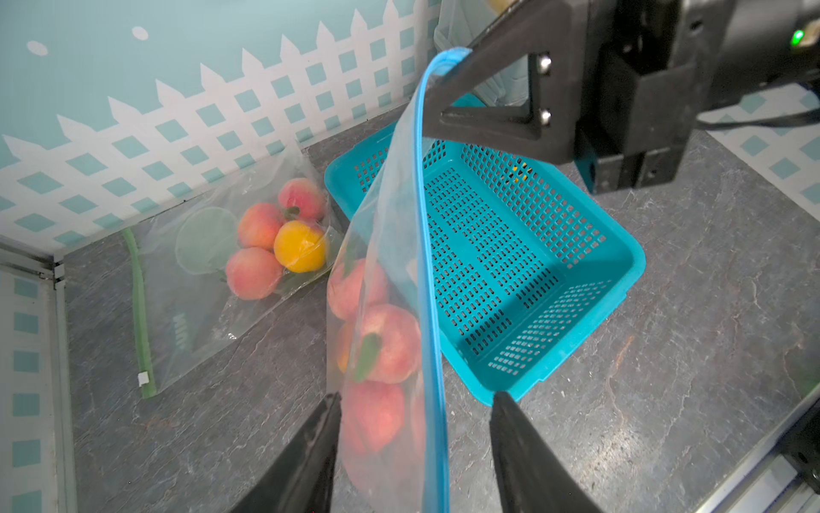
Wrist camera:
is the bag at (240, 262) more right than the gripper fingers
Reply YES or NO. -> NO
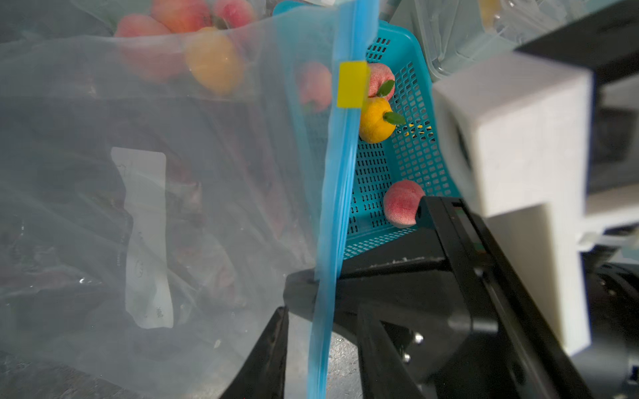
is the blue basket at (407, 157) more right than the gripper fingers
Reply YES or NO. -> YES
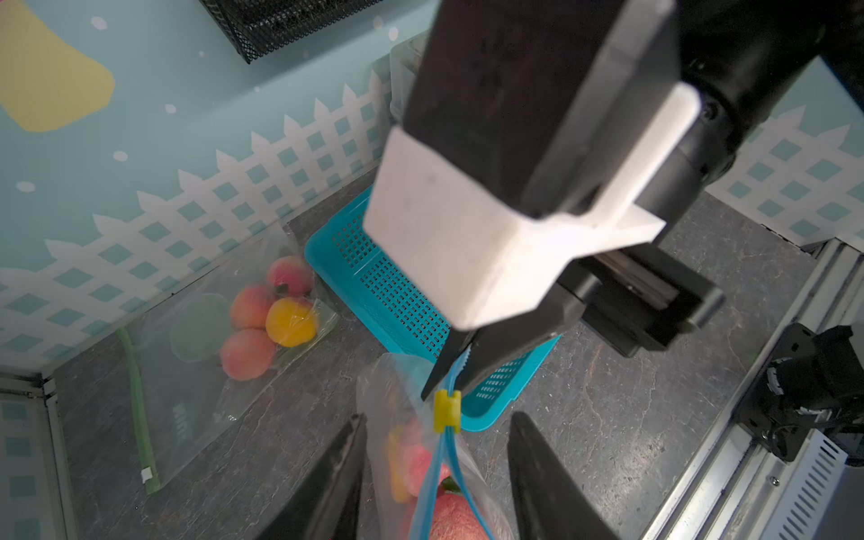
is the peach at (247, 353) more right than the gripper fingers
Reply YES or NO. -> NO
